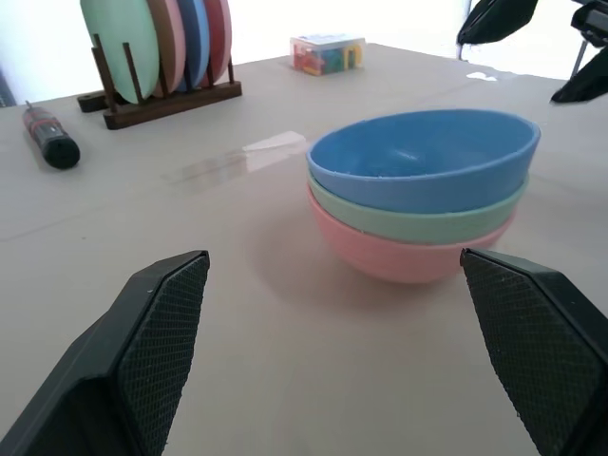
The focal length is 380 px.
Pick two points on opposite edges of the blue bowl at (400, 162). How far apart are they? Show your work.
True span: about 12.2 cm
Edges: (310, 167), (531, 157)
Span in the image = sqrt((531 - 310)^2 + (167 - 157)^2) = 221 px
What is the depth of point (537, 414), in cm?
7.0
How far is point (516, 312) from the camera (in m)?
0.077
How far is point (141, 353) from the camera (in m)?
0.063
